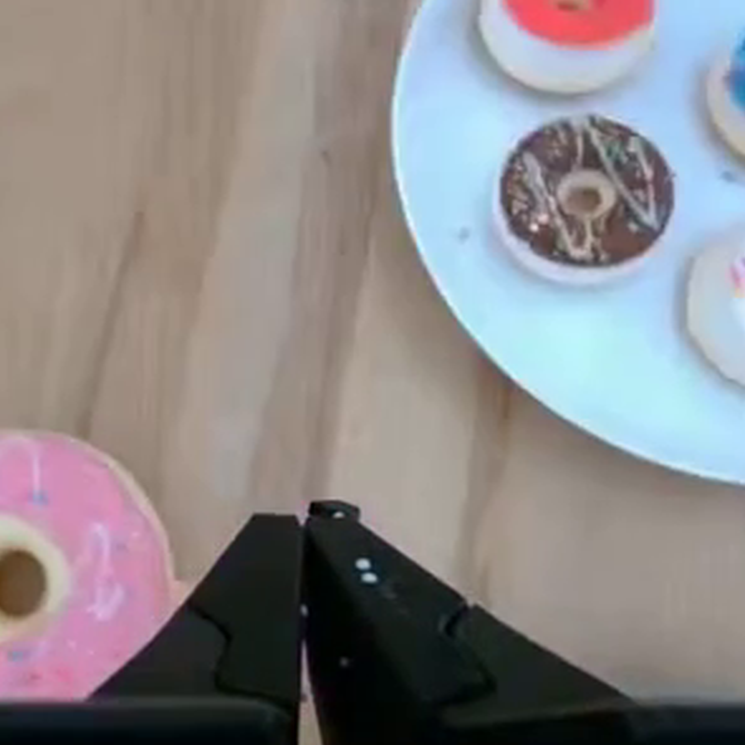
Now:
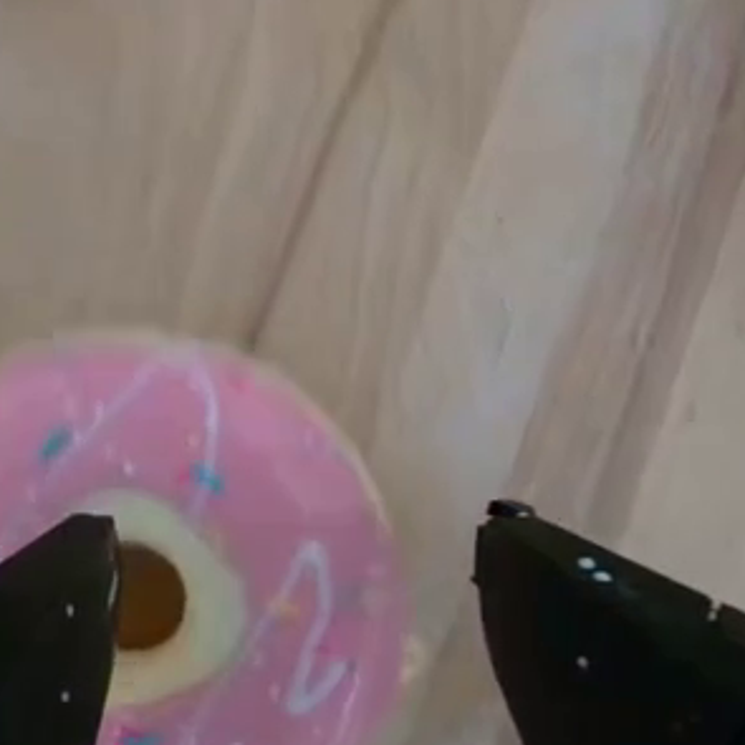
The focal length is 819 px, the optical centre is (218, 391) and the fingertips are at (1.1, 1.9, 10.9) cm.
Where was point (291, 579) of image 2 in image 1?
[88, 545]
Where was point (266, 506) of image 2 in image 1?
[71, 509]
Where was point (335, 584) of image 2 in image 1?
[112, 545]
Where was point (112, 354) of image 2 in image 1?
out of view
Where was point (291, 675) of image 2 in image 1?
[94, 598]
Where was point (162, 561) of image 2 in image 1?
[22, 552]
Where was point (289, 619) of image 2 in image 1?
[89, 568]
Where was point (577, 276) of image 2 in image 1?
[270, 364]
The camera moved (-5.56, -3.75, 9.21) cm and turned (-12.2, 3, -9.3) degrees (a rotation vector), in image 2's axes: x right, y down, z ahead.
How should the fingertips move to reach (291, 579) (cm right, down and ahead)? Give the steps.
Match in image 1: (88, 545)
Lens distortion: small
With the camera's turn undone = (88, 545) rotated by (12.2, -3, 9.3) degrees = (37, 344)
Disparity in x = 37 − 291 = -254 px
Pixels from centre = 37 − 218 = -181 px
Depth = (focal length × move right − pixels from centre × move ahead) / disparity = (819 × (-5.56) − (-181) × 9.21) / (-254) = (-4553.64 − (-1667.01)) / (-254) = -2886.63 / (-254) = 11.4 cm
Right of the camera = (x − centre x) × depth / focal length = (291 − 218) × 11.4 / 819 = 1.0 cm
Down from the camera = (y − centre y) × depth / focal length = (579 − 391) × 11.4 / 819 = 2.6 cm
Offset = (right, down, depth) − fingertips = (1.0, 2.6, 11.4) − (1.1, 1.9, 10.9) = (-0.1, 0.7, 0.5) cm
Between the fingers? yes
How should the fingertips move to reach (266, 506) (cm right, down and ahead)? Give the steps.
Match in image 1: (71, 509)
Lens distortion: small
With the camera's turn undone = (71, 509) rotated by (12.2, -3, 9.3) degrees = (24, 306)
Disparity in x = 24 − 266 = -242 px
Pixels from centre = 24 − 218 = -194 px
Depth = (focal length × move right − pixels from centre × move ahead) / disparity = (819 × (-5.56) − (-194) × 9.21) / (-242) = (-4553.64 − (-1786.74)) / (-242) = -2766.9 / (-242) = 11.4 cm
Right of the camera = (x − centre x) × depth / focal length = (266 − 218) × 11.4 / 819 = 0.7 cm
Down from the camera = (y − centre y) × depth / focal length = (506 − 391) × 11.4 / 819 = 1.6 cm
Offset = (right, down, depth) − fingertips = (0.7, 1.6, 11.4) − (1.1, 1.9, 10.9) = (-0.4, -0.3, 0.5) cm
Between the fingers? maybe
